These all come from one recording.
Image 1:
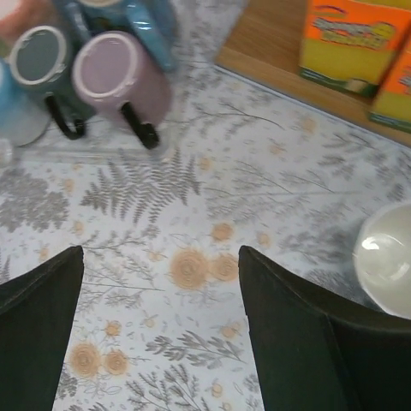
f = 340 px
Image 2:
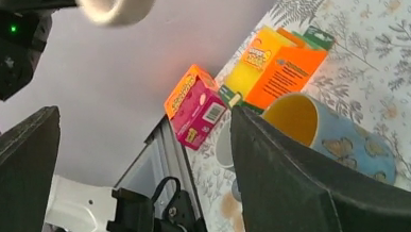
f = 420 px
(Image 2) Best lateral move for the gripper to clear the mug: left.
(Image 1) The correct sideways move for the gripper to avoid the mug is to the right.
